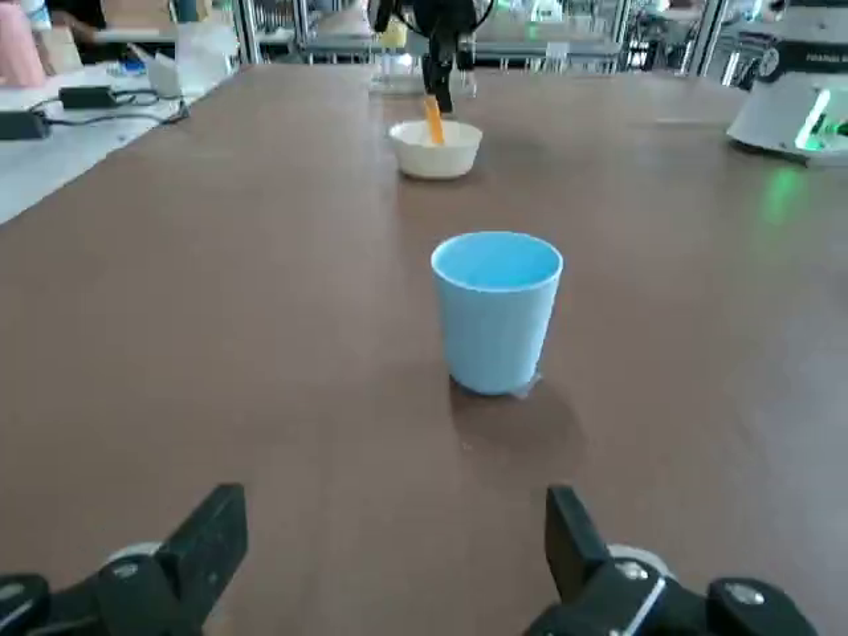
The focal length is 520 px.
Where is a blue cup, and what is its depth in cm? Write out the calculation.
Position in the image: (496, 277)
Endpoints: (496, 232), (496, 394)
Size in the image = 394 − 232 = 162 px
Real size ≈ 10.0 cm
Depth = focal length × real size / size in the image = 520 × 10.0 / 162 = 32.1 cm
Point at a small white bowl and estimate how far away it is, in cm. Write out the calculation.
Position in the image: (422, 159)
Endpoints: (394, 149), (477, 149)
Size in the image = 477 − 394 = 83 px
Real size ≈ 10.4 cm
Depth = focal length × real size / size in the image = 520 × 10.4 / 83 = 65.2 cm
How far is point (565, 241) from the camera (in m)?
0.51
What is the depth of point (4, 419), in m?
0.30
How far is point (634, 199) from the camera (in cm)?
61.1
